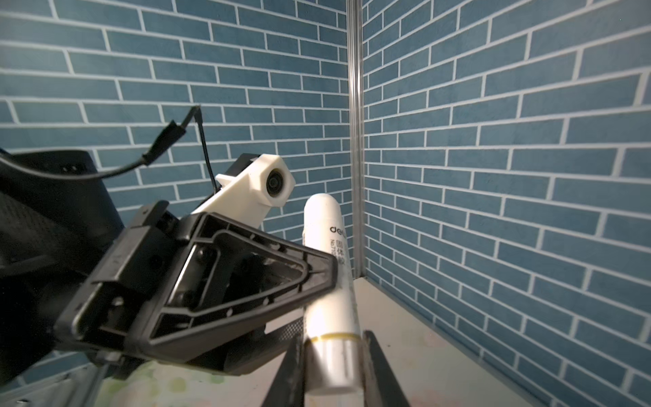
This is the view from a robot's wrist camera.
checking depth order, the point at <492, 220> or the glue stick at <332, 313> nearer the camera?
The glue stick at <332, 313>

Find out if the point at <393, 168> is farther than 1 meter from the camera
Nope

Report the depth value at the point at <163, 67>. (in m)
About 0.50 meters

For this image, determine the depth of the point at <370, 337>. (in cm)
About 9 centimeters

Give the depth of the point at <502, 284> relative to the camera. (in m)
About 0.46 meters

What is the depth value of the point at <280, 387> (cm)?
About 6 centimeters

